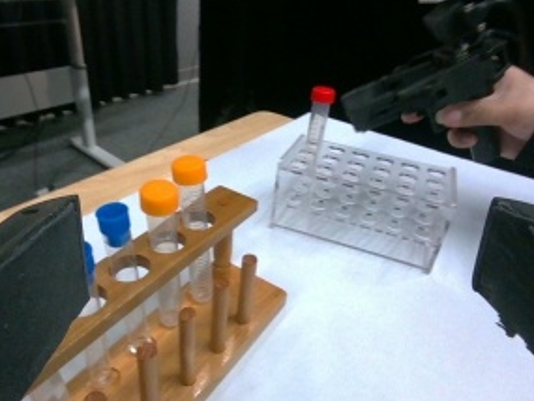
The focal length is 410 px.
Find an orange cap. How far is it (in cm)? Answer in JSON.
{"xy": [158, 192], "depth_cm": 21.8}
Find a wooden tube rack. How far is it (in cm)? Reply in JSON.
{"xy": [231, 207], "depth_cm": 28.2}
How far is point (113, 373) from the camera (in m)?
0.242
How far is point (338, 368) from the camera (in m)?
0.274
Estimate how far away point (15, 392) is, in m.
0.065
